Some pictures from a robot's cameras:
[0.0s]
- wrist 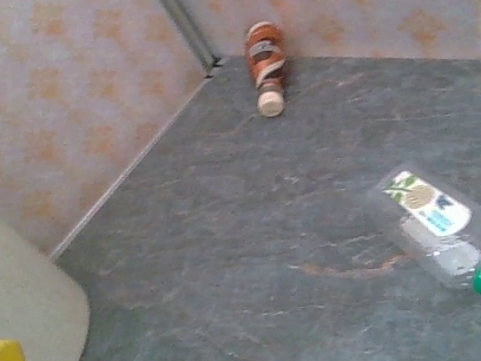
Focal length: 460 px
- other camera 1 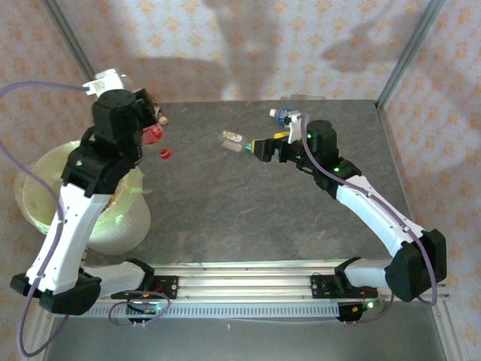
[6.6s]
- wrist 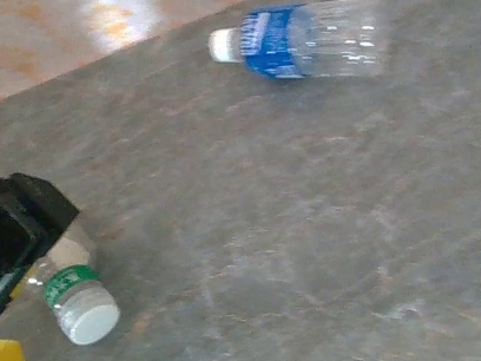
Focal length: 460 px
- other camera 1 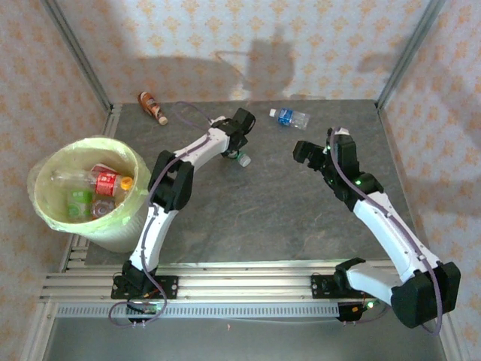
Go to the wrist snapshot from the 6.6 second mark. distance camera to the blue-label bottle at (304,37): 383 mm
